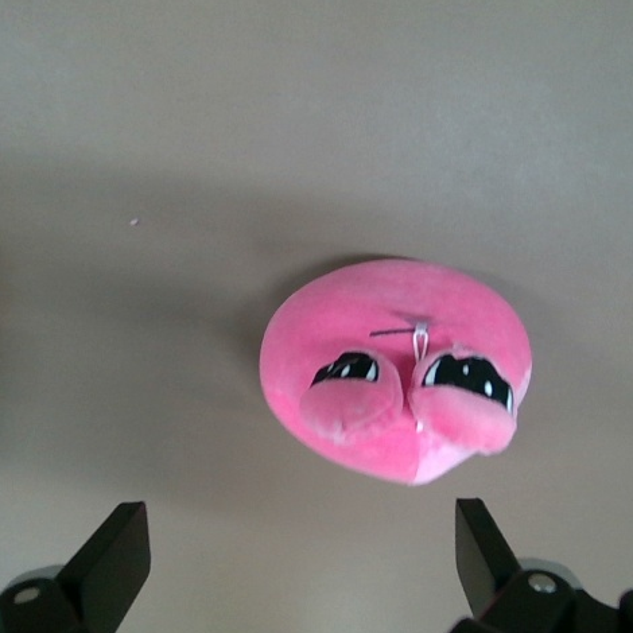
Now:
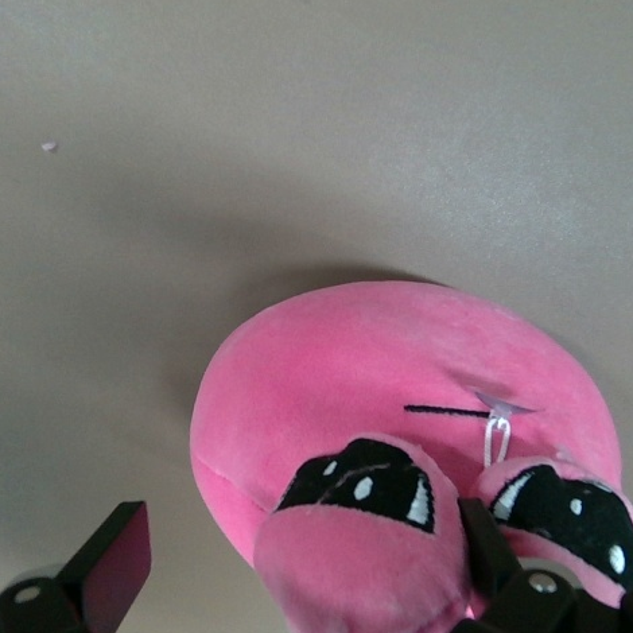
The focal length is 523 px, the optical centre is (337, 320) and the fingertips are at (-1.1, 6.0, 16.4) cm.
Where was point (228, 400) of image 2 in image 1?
[277, 352]
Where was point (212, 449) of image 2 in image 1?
[273, 380]
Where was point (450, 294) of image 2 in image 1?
[398, 263]
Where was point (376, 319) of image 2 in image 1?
[351, 289]
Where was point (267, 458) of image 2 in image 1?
[302, 376]
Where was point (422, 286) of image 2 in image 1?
[382, 261]
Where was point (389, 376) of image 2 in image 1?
[360, 319]
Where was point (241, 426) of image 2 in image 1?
[286, 363]
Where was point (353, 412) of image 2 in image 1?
[342, 342]
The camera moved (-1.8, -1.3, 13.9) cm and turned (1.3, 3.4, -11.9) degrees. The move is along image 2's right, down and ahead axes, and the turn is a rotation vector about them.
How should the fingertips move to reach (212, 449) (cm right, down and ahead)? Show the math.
In image 1: (273, 380)
Lens distortion: small
Corrected for the turn = (273, 380) rotated by (-1.3, -3.4, 11.9) degrees = (229, 375)
Disparity in y = 375 - 449 = -74 px
Pixels from centre = 375 - 320 = 55 px
Depth = (focal length × move down - pixels from centre × move ahead) / disparity = (523 × (-1.3) - 55 × 13.9) / (-74) = (-679.9 - 764.5) / (-74) = -1444.4 / (-74) = 19.5 cm
Right of the camera = (x - centre x) × depth / focal length = (212 - 337) × 19.5 / 523 = -4.7 cm
Down from the camera = (y - centre y) × depth / focal length = (449 - 320) × 19.5 / 523 = 4.8 cm
Offset = (right, down, depth) - fingertips = (-4.7, 4.8, 19.5) - (-1.1, 6.0, 16.4) = (-3.6, -1.2, 3.1) cm
If I closed now, would that point be between the fingertips? no
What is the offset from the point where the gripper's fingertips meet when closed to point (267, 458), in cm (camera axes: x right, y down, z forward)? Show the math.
In image 1: (302, 376)
Lens distortion: small
Corrected for the turn = (302, 376) rotated by (-1.3, -3.4, 11.9) degrees = (259, 377)
Disparity in y = 377 - 458 = -81 px
Pixels from centre = 377 - 320 = 57 px
Depth = (focal length × move down - pixels from centre × move ahead) / disparity = (523 × (-1.3) - 57 × 13.9) / (-81) = (-679.9 - 792.3) / (-81) = -1472.2 / (-81) = 18.2 cm
Right of the camera = (x - centre x) × depth / focal length = (267 - 337) × 18.2 / 523 = -2.4 cm
Down from the camera = (y - centre y) × depth / focal length = (458 - 320) × 18.2 / 523 = 4.8 cm
Offset = (right, down, depth) - fingertips = (-2.4, 4.8, 18.2) - (-1.1, 6.0, 16.4) = (-1.3, -1.2, 1.8) cm
If I closed now, would that point be between the fingertips? no
